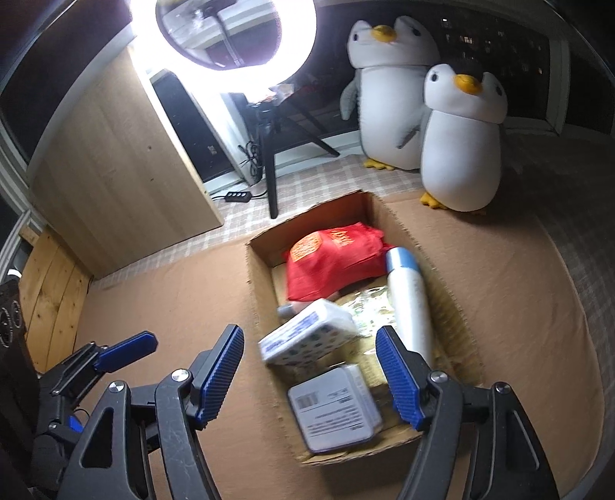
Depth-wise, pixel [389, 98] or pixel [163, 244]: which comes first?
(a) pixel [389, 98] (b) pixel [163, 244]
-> a
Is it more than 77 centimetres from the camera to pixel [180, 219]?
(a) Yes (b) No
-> b
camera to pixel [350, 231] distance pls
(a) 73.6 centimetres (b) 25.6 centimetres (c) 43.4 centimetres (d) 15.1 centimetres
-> b
